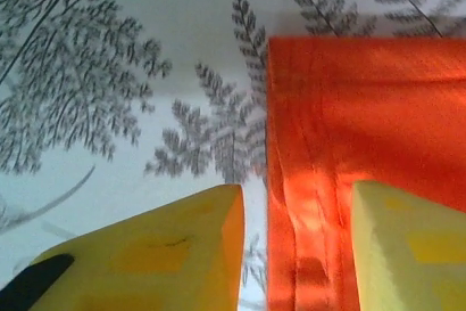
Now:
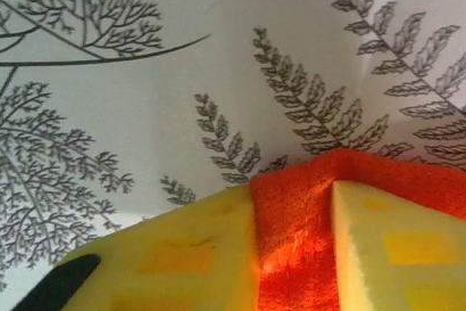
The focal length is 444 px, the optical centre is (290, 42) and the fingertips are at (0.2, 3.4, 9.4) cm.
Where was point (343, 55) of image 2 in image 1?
out of view
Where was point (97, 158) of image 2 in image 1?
[143, 46]
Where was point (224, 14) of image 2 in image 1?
out of view
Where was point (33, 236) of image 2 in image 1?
[74, 117]
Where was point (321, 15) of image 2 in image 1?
out of view
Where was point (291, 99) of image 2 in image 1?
[306, 1]
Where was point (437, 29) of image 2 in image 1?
out of view
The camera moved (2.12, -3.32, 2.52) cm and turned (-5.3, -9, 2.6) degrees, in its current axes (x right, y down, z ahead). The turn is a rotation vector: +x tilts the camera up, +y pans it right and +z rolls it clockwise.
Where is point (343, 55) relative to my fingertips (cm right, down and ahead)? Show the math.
Match in image 1: out of view, so can't triangulate
Estimated depth ≈ 8.4 cm
Right of the camera = (x − centre x) × depth ÷ focal length = (343 − 290) × 8.4 ÷ 444 = 1.0 cm
Down from the camera = (y − centre y) × depth ÷ focal length = (55 − 42) × 8.4 ÷ 444 = 0.2 cm
From the fingertips = (right, down, depth) − fingertips = (1.0, 0.2, 8.4) − (0.2, 3.4, 9.4) = (0.8, -3.2, -1.0) cm
Between the fingers? no
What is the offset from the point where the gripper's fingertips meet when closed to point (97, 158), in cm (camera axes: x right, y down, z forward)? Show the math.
Match in image 1: (143, 46)
Lens distortion: small
Corrected for the turn = (143, 46) rotated by (5.3, 9, -2.6) degrees = (216, 10)
Disparity in y = 10 − 158 = -148 px
Pixels from centre = 10 − 42 = -32 px
Depth = (focal length × move down − pixels from centre × move ahead) ÷ disparity = (444 × (-3.32) − (-32) × 2.52) ÷ (-148) = (-1474.08 − (-80.64)) ÷ (-148) = -1393.44 ÷ (-148) = 9.4 cm
Right of the camera = (x − centre x) × depth ÷ focal length = (97 − 290) × 9.4 ÷ 444 = -4.1 cm
Down from the camera = (y − centre y) × depth ÷ focal length = (158 − 42) × 9.4 ÷ 444 = 2.5 cm
From the fingertips = (right, down, depth) − fingertips = (-4.1, 2.5, 9.4) − (0.2, 3.4, 9.4) = (-4.3, -0.9, 0.0) cm
Between the fingers? maybe
